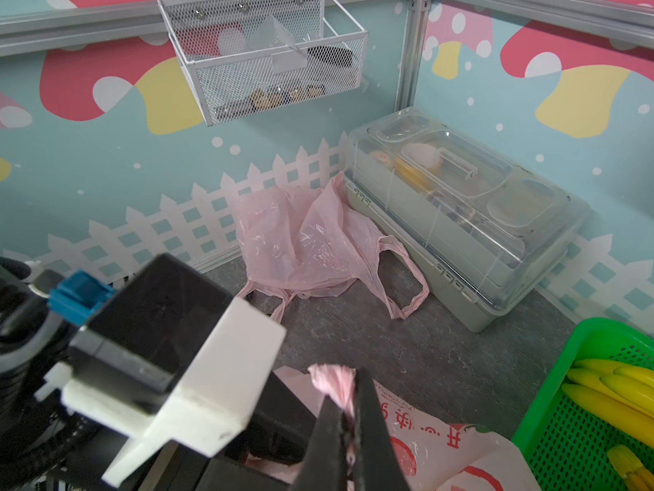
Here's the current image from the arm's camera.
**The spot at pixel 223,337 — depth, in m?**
Approximately 0.087 m.

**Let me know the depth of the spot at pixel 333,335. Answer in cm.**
The camera is 53.2 cm from the spot at pixel 333,335.

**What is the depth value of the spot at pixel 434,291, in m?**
About 0.542 m.

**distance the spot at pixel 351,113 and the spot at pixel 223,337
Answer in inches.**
Just about 26.8 in.

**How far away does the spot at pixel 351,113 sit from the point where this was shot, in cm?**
It's 67.5 cm away.

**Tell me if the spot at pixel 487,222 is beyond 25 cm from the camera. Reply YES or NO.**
YES

